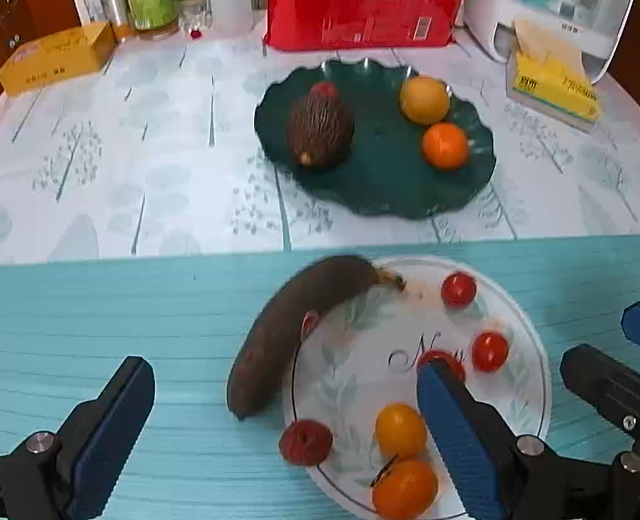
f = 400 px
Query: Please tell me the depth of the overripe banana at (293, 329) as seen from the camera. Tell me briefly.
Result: Around 9.6 inches.
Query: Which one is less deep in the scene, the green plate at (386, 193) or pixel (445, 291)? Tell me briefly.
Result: Pixel (445, 291), it seems.
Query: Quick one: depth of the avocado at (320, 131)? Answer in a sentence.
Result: The avocado at (320, 131) sits about 12.4 inches away.
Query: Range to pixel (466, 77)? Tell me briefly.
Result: 19.0 inches, roughly.
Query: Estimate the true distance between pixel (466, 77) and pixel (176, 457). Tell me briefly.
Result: Looks like 21.6 inches.
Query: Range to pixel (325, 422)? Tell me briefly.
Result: 9.4 inches.
